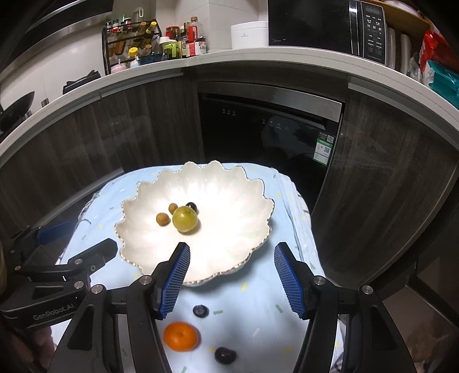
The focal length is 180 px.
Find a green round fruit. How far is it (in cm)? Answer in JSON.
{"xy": [184, 218], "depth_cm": 30.5}
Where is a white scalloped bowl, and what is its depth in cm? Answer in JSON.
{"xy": [235, 211], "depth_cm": 35.8}
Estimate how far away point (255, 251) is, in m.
0.30
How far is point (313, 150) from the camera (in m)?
0.42
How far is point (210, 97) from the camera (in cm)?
62.3
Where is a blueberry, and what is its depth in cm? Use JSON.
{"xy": [201, 311], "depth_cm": 21.2}
